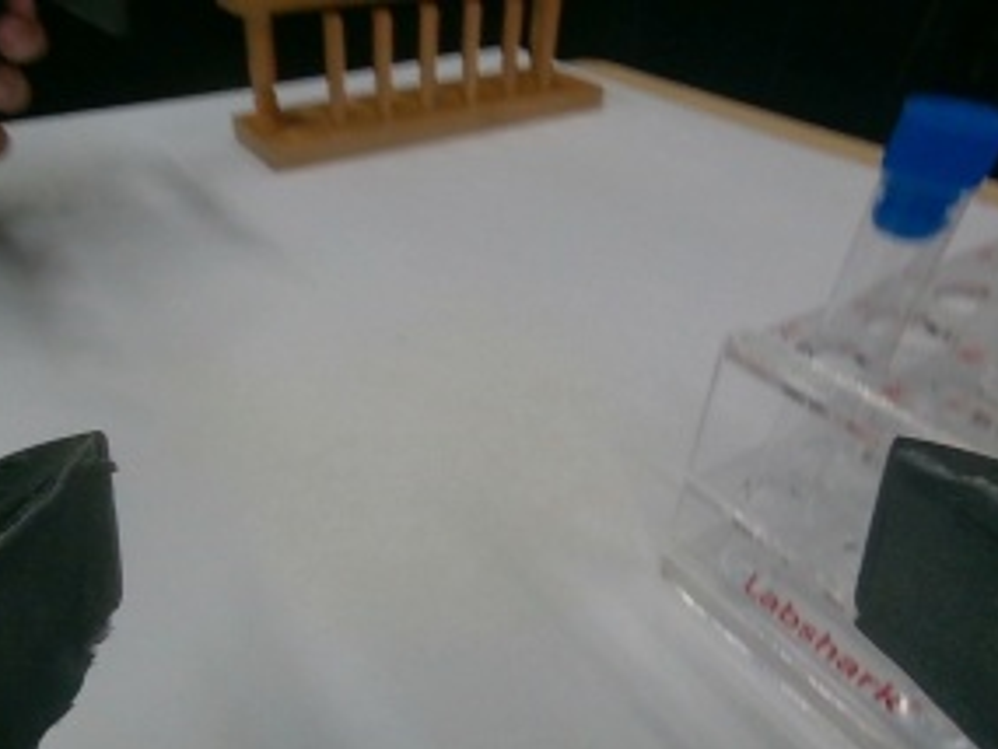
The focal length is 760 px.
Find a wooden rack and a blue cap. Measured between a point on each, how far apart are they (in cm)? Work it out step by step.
Wooden rack: pixel (341, 127), depth ≈ 44.2 cm
Blue cap: pixel (954, 131), depth ≈ 12.0 cm
Gap across the image ≈ 17.7 cm
Depth gap = 44.2 − 12.0 = 32.2 cm
Distance = √(gap across the image² + depth gap²) = √(17.7² + 32.2²) = 36.7 cm
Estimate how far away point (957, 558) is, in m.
0.07
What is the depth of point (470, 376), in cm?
27.0
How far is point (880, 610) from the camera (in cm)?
8.5
